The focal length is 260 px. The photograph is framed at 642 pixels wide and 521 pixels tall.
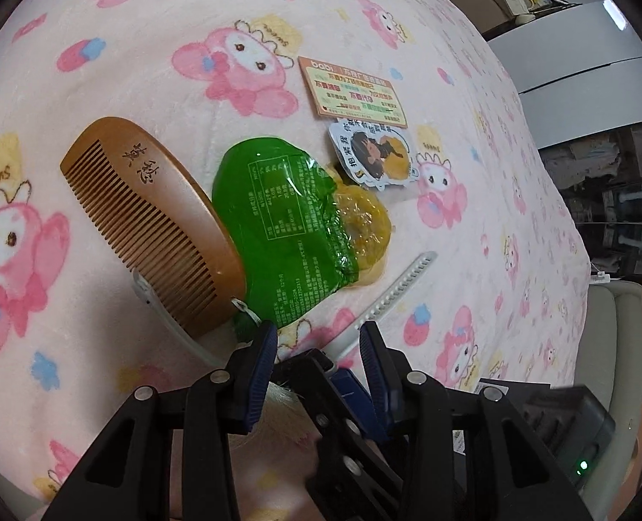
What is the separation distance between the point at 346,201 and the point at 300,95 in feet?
0.278

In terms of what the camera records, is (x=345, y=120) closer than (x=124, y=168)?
No

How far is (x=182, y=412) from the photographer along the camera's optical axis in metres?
0.060

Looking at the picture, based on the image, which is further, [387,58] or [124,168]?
[387,58]

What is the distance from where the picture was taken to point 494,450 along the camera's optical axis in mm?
41

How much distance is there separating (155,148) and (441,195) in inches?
8.81

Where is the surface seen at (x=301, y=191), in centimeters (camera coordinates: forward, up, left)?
(11.4, 3.1, 0.9)

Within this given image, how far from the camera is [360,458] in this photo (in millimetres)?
77

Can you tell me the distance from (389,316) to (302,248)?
0.090 meters

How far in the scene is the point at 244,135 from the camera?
12.4 cm

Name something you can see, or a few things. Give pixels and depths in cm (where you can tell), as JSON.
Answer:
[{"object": "wooden comb", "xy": [156, 222], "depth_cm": 9.0}, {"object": "blanket", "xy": [105, 47]}, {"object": "white brush", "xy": [403, 281], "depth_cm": 18.3}, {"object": "black box", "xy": [514, 387], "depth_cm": 22.2}, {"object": "pale seat", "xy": [612, 324]}]

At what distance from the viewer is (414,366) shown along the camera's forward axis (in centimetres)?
18.2

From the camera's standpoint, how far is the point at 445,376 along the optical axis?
0.202 meters

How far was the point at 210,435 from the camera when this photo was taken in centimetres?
5.0

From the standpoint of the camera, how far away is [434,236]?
20.7 cm

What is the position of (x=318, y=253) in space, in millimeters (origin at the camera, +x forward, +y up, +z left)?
(120, 3, 1)

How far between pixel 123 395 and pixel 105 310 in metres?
0.042

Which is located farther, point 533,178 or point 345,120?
point 533,178
